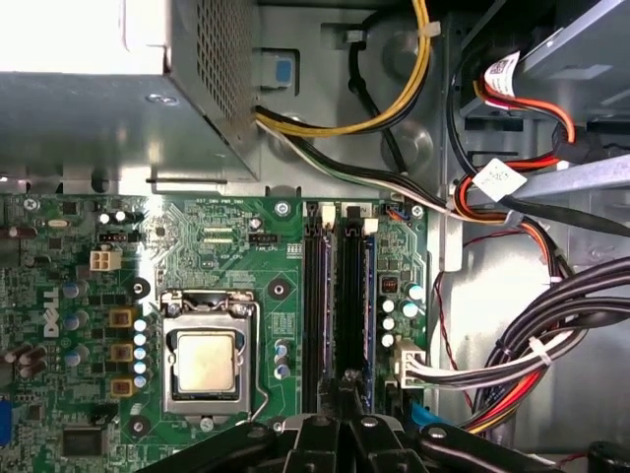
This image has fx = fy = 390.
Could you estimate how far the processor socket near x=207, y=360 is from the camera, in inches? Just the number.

8.0

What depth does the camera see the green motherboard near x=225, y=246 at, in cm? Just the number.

20.9

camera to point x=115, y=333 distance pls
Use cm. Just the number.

20.6

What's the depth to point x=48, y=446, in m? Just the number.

0.208

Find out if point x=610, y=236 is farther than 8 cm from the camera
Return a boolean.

True

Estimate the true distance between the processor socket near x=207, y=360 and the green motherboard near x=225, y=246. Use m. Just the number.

0.060

